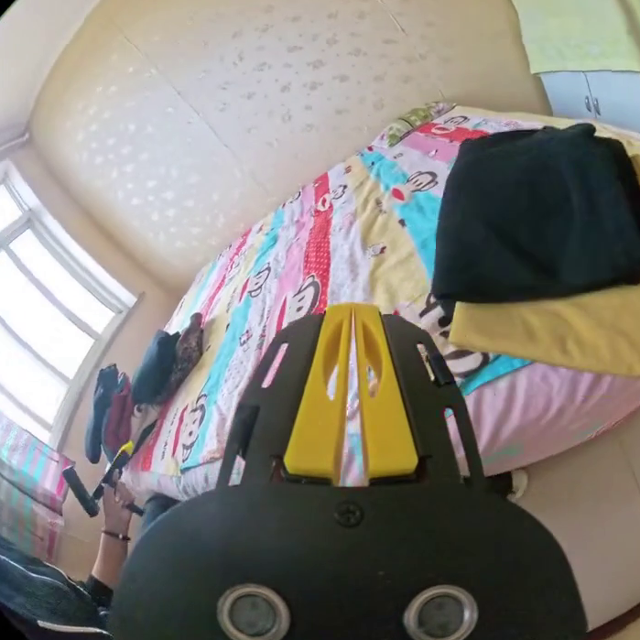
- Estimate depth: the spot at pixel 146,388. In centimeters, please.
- about 70.0 centimeters
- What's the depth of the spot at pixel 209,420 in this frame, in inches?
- about 19.7 inches
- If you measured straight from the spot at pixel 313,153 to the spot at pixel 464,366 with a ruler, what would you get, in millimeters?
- about 1428 millimeters
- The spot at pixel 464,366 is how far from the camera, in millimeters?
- about 233 millimeters
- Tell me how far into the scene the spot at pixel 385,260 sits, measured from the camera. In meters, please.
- about 0.473 meters
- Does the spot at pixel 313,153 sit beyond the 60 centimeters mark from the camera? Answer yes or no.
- yes
